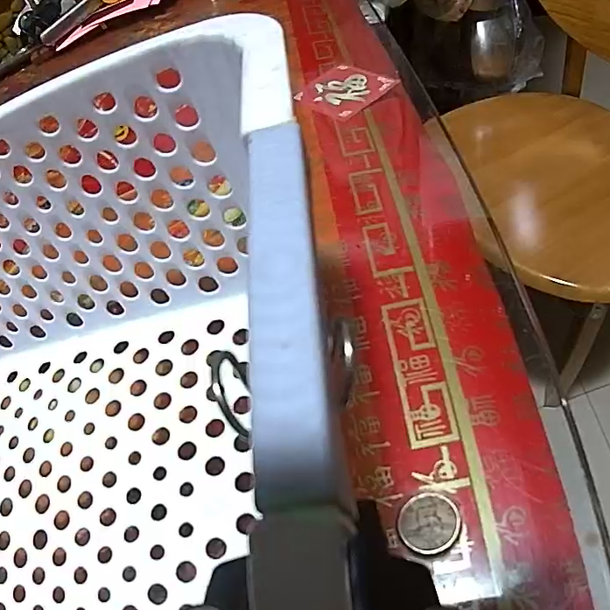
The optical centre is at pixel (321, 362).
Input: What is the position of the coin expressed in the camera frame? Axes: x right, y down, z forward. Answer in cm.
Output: [3.9, 5.1, 17.6]
